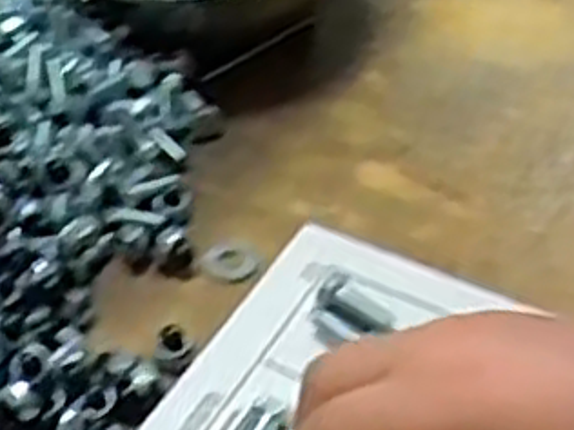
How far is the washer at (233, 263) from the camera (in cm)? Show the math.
Opposite edges: (197, 263), (261, 263)
Actual size ≈ 2.9 cm
Apparent size = 261 - 197 = 64 px
Focal length ≈ 1110 px
Depth = focal length · actual size / apparent size = 1110 · 2.9 / 64 = 50.3 cm
